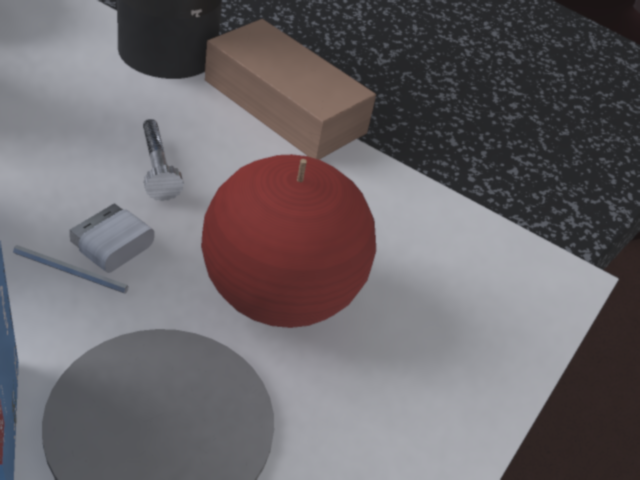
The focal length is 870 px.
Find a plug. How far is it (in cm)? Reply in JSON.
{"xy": [112, 237], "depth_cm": 39.6}
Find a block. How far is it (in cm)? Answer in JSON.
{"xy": [289, 88], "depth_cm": 47.2}
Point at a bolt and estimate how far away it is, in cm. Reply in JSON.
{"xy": [161, 174], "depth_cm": 42.3}
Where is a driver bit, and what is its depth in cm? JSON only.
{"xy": [71, 269], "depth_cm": 39.0}
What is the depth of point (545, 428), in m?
1.41
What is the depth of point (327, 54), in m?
0.56
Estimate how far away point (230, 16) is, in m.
0.57
